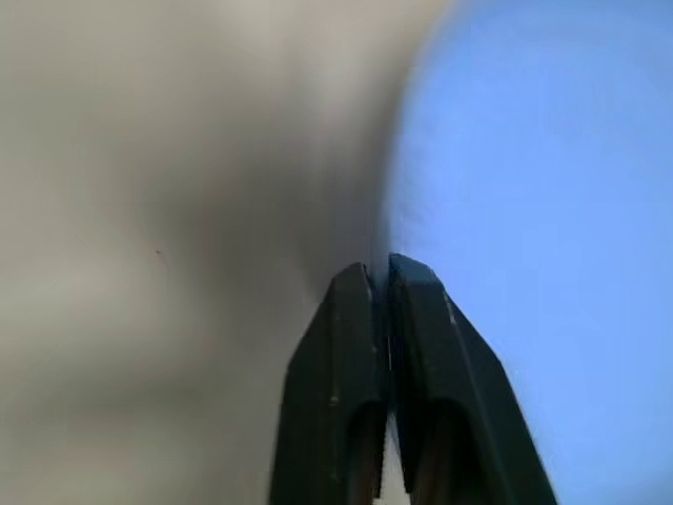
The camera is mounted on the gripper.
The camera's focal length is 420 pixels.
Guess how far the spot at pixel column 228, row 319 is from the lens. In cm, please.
The camera is 11.0 cm from the spot at pixel column 228, row 319.

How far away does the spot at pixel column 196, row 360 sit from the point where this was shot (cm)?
Somewhere near 10.4 cm.

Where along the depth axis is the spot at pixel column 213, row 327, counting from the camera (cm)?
Somewhere near 10.8 cm.

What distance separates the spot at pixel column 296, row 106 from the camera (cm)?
I'd say 13.4 cm.

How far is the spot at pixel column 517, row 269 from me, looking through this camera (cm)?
I'd say 12.4 cm.

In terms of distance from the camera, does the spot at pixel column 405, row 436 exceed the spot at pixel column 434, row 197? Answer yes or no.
no

